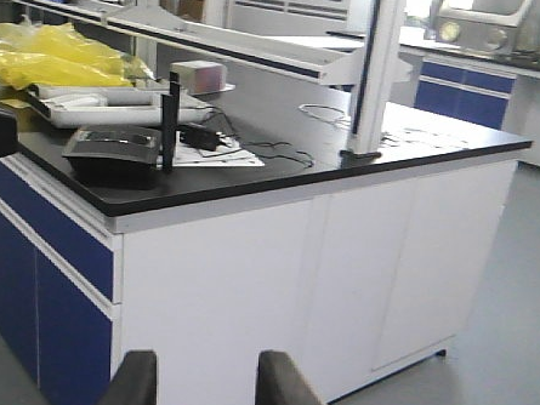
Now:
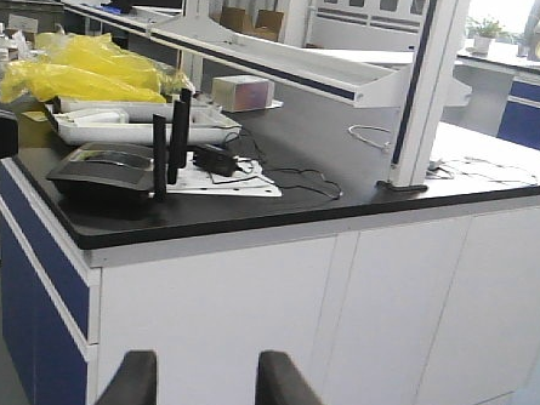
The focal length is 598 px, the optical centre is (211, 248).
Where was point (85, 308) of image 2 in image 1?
[108, 271]
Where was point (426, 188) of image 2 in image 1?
[380, 155]
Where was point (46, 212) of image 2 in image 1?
[53, 190]
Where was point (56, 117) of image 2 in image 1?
[44, 102]
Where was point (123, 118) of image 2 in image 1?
[102, 102]
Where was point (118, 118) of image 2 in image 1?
[97, 102]
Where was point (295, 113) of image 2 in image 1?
[248, 95]
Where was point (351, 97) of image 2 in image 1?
[316, 76]
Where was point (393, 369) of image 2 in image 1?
[357, 316]
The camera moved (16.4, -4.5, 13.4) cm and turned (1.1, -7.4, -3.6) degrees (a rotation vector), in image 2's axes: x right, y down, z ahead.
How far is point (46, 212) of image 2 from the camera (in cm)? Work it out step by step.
Same point in image 1: (53, 190)
Lens distortion: small
With the camera's turn undone = (53, 190) rotated by (-1.1, 7.4, 3.6) degrees = (137, 196)
Disparity in x = 137 − 46 = 91 px
Pixels from centre = 137 − 211 = -74 px
Depth = (focal length × move right − pixels from centre × move ahead) ÷ disparity = (598 × 16.4 − (-74) × 13.4) ÷ 91 = (9807.2 − (-991.6)) ÷ 91 = 10798.8 ÷ 91 = 118.7 cm
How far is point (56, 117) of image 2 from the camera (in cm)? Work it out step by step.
Same point in image 1: (44, 102)
Lens distortion: small
With the camera's turn undone = (44, 102) rotated by (-1.1, 7.4, 3.6) degrees = (134, 110)
Disparity in x = 134 − 56 = 78 px
Pixels from centre = 134 − 211 = -77 px
Depth = (focal length × move right − pixels from centre × move ahead) ÷ disparity = (598 × 16.4 − (-77) × 13.4) ÷ 78 = (9807.2 − (-1031.8)) ÷ 78 = 10839 ÷ 78 = 139.0 cm
